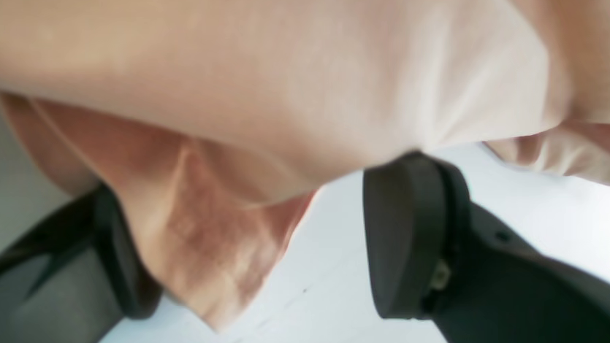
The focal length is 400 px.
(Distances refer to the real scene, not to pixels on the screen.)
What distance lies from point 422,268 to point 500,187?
91mm

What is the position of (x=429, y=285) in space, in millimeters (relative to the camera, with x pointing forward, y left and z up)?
(85, -26, -25)

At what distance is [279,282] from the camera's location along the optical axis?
0.123 m

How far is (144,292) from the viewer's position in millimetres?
85

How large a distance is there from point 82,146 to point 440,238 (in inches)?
2.97

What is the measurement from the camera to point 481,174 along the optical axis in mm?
152

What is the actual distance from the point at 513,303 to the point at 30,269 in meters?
0.083

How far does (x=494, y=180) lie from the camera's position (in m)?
0.156

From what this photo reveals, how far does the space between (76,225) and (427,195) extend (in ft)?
0.230

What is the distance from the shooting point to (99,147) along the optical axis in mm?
81

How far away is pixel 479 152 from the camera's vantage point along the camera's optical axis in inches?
5.98

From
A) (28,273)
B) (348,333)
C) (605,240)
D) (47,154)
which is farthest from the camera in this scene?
(605,240)

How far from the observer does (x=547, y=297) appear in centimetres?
6.4

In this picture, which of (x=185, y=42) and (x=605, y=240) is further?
(x=605, y=240)

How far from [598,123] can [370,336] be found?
0.416 feet

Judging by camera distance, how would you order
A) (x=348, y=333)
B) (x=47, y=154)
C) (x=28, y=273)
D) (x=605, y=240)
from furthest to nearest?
(x=605, y=240) > (x=348, y=333) > (x=47, y=154) > (x=28, y=273)

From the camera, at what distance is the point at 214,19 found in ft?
0.245

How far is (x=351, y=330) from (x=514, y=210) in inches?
3.22

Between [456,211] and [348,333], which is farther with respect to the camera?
[348,333]

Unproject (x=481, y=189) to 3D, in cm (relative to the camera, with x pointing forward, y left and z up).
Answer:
(15.2, -6.5, -0.7)

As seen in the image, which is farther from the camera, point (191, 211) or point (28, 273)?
point (191, 211)

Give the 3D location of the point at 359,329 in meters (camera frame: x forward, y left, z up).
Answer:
(0.139, -0.019, -0.057)

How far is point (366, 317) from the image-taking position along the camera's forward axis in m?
0.141
